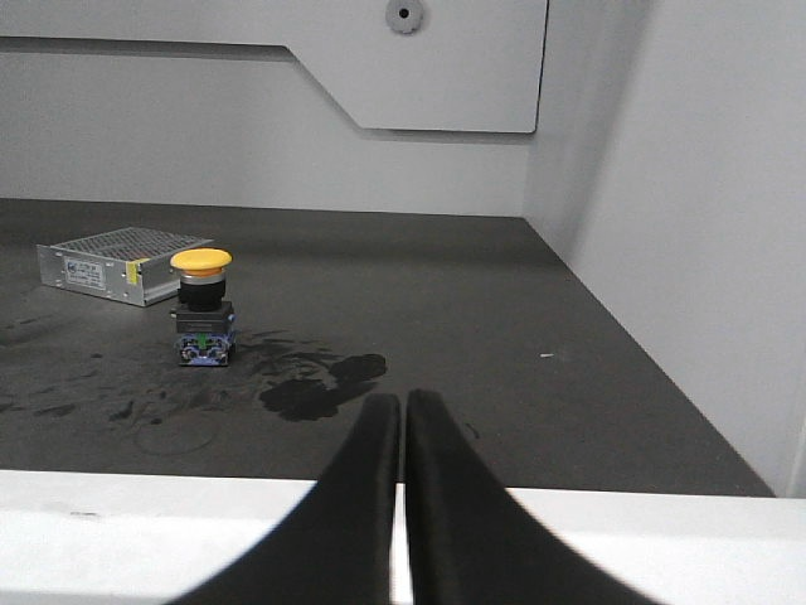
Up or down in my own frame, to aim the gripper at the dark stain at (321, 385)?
Down
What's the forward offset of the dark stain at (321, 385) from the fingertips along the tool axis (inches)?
10.1 in
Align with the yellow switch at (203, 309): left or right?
Left
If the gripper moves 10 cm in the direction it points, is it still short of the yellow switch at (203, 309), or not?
Yes
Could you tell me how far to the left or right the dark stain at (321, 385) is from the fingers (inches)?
Left by 2.0 in
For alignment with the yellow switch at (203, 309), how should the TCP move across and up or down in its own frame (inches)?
Left by 5.2 in, then down by 3.9 in
